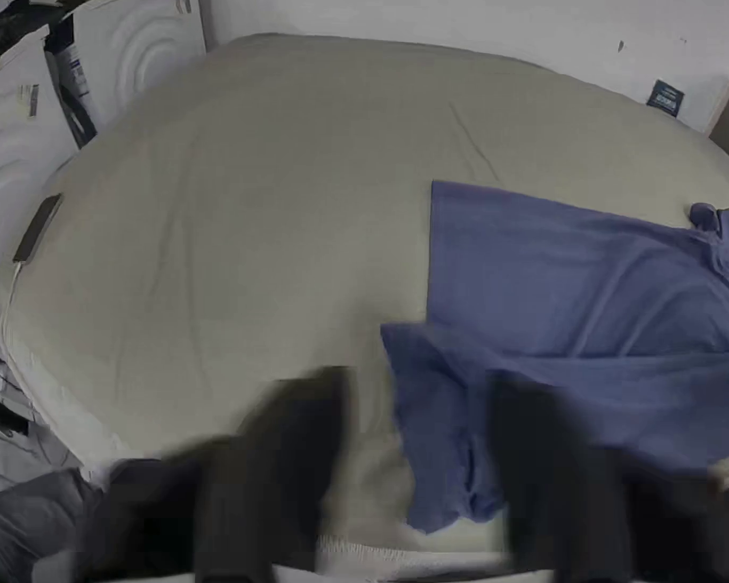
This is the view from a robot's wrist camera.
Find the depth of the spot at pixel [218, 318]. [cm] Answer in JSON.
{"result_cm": 25.6}

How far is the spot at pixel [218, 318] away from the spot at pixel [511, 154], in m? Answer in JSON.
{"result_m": 0.422}

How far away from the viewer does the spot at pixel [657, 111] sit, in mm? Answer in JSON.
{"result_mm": 606}

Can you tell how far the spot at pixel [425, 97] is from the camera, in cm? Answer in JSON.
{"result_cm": 47.0}

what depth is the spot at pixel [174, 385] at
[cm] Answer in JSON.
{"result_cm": 22.5}

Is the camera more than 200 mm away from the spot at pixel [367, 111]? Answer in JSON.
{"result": true}

